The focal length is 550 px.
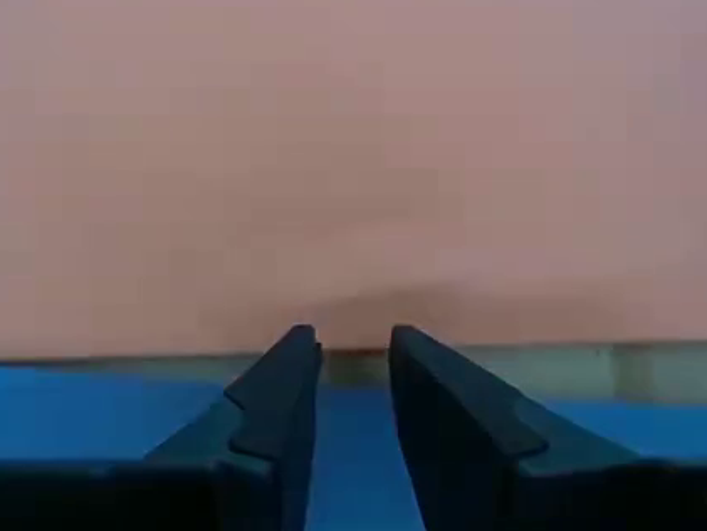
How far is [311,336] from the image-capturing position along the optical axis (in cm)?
9.7

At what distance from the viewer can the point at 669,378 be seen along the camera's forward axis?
0.124 meters

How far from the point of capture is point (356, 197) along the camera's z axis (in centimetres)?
12.3

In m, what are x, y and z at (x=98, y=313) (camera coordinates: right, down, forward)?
(-0.056, 0.011, 0.116)

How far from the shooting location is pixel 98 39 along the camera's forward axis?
0.122 meters

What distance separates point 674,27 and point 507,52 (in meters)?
0.040

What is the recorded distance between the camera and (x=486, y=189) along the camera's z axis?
0.411 ft

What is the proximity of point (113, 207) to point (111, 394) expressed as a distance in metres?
0.041

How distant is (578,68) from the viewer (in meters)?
0.130

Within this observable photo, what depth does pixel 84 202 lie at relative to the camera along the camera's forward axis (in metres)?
0.118

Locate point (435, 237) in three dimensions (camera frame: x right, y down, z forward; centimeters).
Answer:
(1.8, -0.6, 12.3)

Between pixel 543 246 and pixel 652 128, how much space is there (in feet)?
0.125

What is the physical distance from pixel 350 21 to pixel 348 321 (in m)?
0.070

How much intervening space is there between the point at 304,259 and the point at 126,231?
4.0cm

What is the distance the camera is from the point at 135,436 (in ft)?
0.371

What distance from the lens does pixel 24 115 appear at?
0.118 meters

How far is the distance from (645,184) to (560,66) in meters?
0.033

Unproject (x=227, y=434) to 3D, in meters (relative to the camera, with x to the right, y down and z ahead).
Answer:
(-0.014, 0.019, 0.061)
